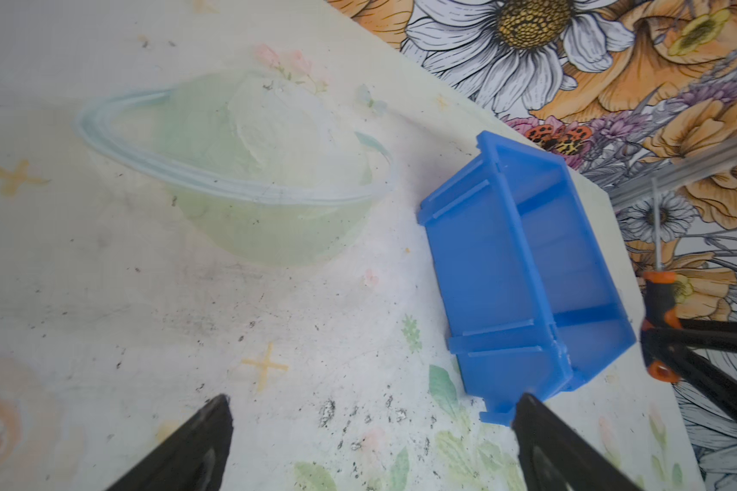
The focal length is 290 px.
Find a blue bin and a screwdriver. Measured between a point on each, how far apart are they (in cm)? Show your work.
Blue bin: at (538, 323), depth ≈ 22.6 cm
Screwdriver: at (658, 298), depth ≈ 22.6 cm
Gap across the image ≈ 9.6 cm
Depth gap = 22.6 − 22.6 = 0.0 cm
Total distance = √(gap across the image² + depth gap²) = √(9.6² + 0.0²) = 9.6 cm
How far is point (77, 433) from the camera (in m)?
0.158
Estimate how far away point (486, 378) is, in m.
0.275
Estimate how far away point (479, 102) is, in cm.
54.6
